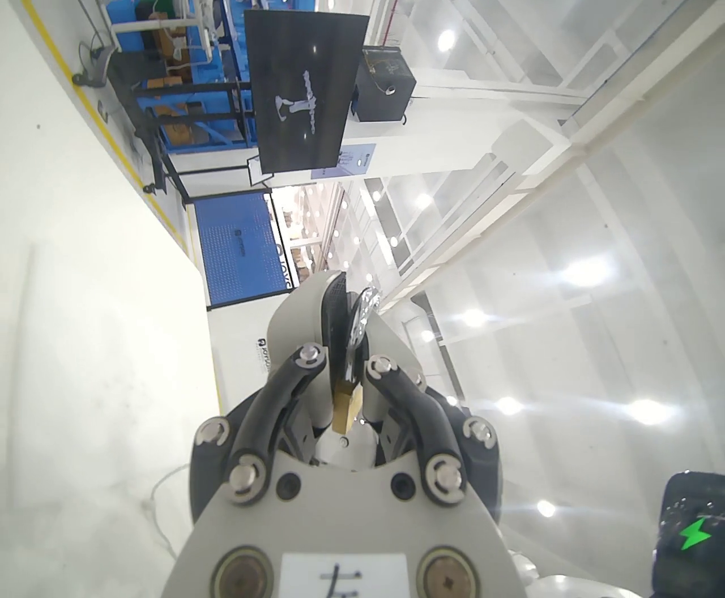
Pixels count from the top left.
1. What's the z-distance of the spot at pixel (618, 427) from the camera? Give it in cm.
489.6 centimetres.
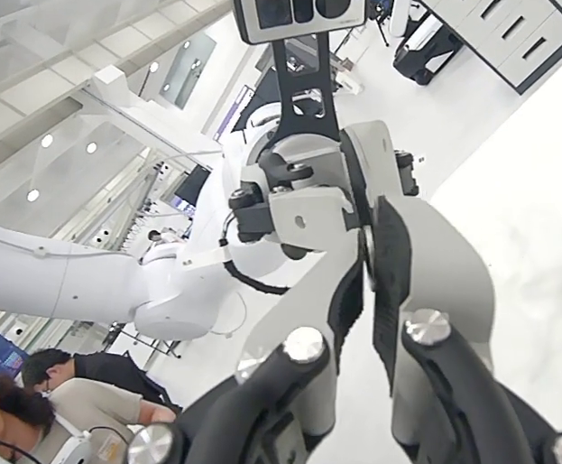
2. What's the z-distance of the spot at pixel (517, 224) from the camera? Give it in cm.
36.2 centimetres.
